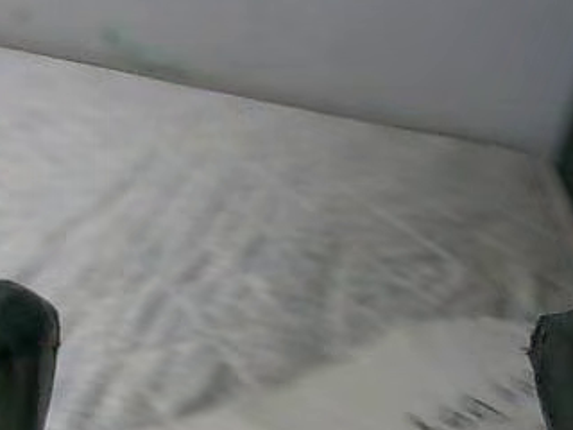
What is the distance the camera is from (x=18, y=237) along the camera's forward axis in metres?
0.83

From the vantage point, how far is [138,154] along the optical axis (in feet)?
3.55

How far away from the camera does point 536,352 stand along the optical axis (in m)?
0.11

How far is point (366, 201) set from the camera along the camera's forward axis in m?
1.05

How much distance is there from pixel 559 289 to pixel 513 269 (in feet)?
0.20

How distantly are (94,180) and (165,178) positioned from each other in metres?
0.10

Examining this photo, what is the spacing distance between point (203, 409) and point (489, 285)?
42.7 centimetres

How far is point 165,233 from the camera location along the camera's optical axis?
0.89m

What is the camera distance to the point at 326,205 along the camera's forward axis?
3.370ft

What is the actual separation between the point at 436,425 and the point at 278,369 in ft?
0.98

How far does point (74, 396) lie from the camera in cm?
61.6

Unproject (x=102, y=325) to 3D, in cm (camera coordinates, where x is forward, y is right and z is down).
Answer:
(71.2, -18.4, 11.0)

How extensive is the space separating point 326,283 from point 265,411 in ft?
1.33

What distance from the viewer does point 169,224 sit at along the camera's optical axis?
909mm

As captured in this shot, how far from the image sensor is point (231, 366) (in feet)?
2.27

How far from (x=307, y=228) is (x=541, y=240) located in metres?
0.33

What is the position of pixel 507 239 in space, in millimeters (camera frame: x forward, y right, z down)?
(1011, 297, 35)

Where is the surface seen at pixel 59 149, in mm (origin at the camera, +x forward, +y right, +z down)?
(1058, -330, -94)
